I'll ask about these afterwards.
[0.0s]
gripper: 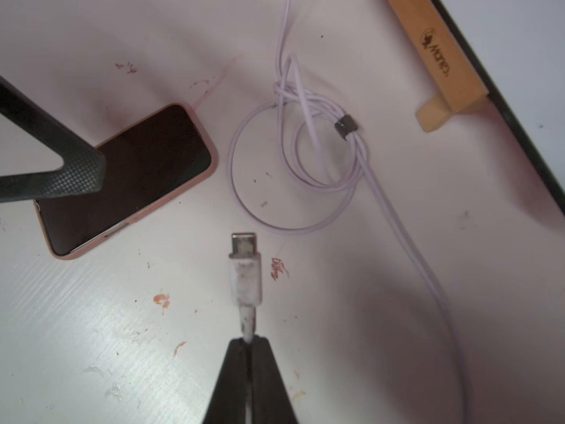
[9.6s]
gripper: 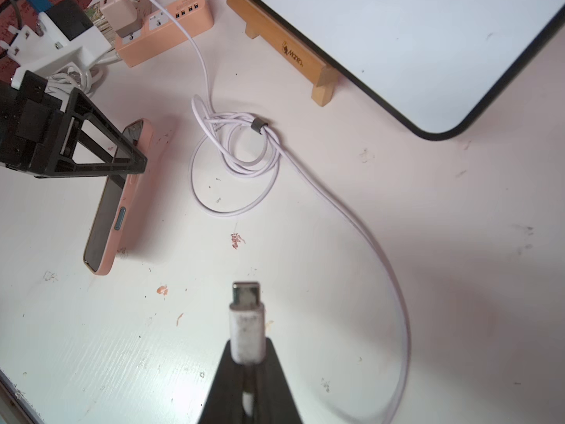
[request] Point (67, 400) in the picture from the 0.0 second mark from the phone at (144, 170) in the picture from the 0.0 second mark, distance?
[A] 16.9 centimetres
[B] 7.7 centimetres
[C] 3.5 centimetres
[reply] [A]
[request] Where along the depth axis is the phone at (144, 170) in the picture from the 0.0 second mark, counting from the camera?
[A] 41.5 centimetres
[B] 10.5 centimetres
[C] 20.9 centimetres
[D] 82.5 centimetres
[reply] [C]
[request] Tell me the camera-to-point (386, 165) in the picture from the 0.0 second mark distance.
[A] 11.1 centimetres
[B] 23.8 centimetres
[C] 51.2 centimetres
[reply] [B]
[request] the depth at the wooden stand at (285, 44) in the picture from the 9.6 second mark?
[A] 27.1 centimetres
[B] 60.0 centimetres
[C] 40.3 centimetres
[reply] [A]
